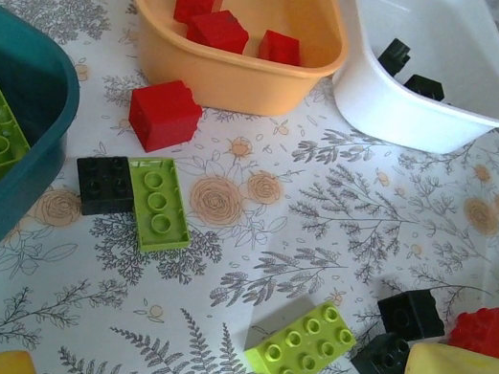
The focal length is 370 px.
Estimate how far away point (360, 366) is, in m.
0.245
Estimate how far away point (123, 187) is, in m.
0.234
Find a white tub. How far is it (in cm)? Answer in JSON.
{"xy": [453, 38], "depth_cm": 40.7}
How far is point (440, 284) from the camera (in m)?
0.299
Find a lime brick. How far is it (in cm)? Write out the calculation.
Position in the image: (298, 351)
Opposite edges: (287, 327), (315, 373)
Size in the image = √((315 − 287)² + (373 − 327)²) = 54 px
Actual size ≈ 3.0 cm
Depth = focal length × actual size ÷ size in the image = 370 × 3.0 ÷ 54 = 20.6 cm
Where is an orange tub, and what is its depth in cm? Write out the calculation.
Position in the image: (225, 80)
Opposite edges: (139, 57), (345, 57)
Size in the image = 345 − 139 = 206 px
Actual size ≈ 15.3 cm
Depth = focal length × actual size ÷ size in the image = 370 × 15.3 ÷ 206 = 27.5 cm
